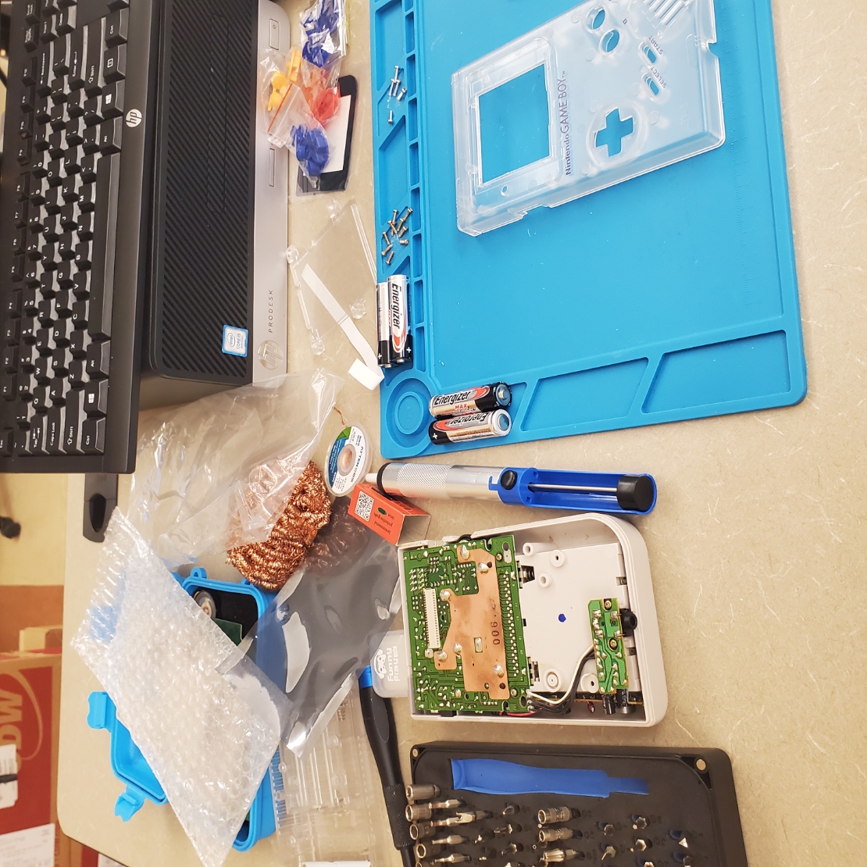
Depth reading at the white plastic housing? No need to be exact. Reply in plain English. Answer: It's 494 mm away.
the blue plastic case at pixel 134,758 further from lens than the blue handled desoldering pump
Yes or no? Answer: yes
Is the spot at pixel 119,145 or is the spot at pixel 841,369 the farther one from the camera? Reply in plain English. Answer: The spot at pixel 119,145 is more distant.
